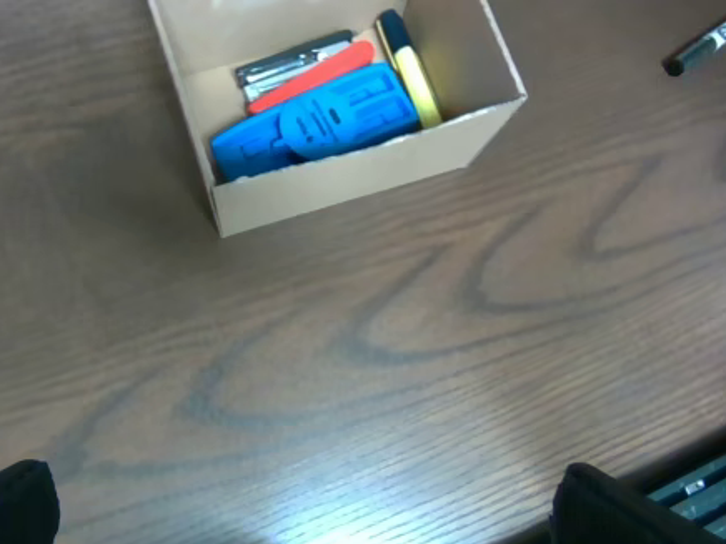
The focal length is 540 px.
Question: How much more must the gripper move forward for its fingers to be level with the yellow highlighter seen at column 393, row 35?
a) 9.7 inches
b) 22.2 inches
c) 14.7 inches
d) 33.5 inches
Answer: c

Question: Please say if the yellow highlighter seen at column 393, row 35 is on the left or right of the tool.
a) right
b) left
Answer: a

Question: gripper cam: up or down to line up with the yellow highlighter seen at column 393, row 35?
a) up
b) down
Answer: a

